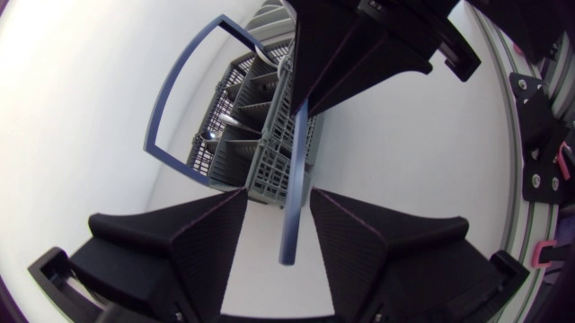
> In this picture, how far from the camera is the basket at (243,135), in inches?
Roughly 11.1 inches from the viewpoint.
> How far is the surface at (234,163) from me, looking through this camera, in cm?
The surface at (234,163) sits about 27.0 centimeters away.
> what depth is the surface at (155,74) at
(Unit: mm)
612 millimeters, roughly.
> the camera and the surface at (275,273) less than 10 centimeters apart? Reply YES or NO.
NO
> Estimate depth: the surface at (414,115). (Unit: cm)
Roughly 23.0 centimeters.
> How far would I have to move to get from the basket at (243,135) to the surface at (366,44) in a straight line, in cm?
About 22.6 centimeters.
